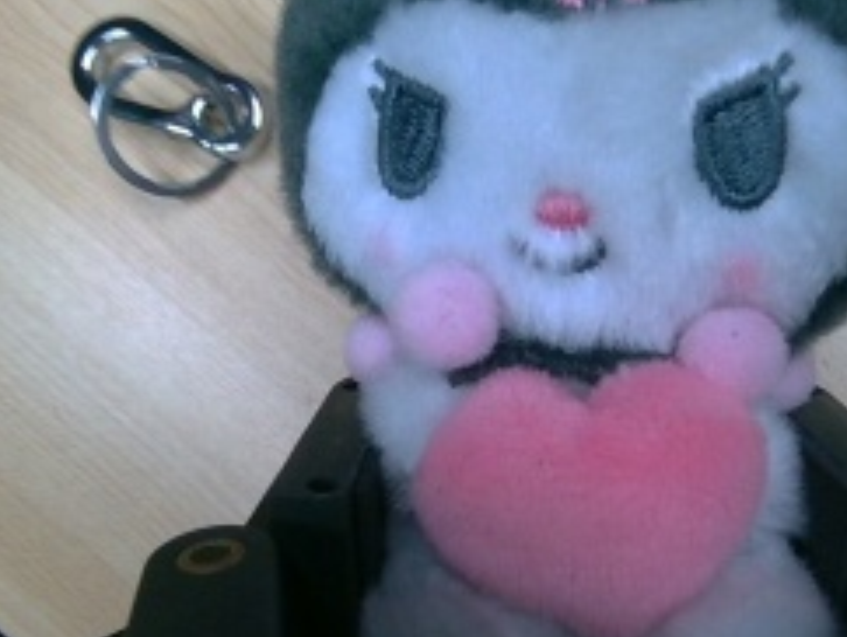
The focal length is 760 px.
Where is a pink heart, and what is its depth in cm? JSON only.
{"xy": [586, 495], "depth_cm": 7.3}
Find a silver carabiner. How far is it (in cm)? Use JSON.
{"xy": [218, 120], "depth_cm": 17.0}
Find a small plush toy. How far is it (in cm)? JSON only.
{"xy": [621, 166], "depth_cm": 7.3}
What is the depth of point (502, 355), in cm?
8.0
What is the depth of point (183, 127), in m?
0.169
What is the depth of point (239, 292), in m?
0.177
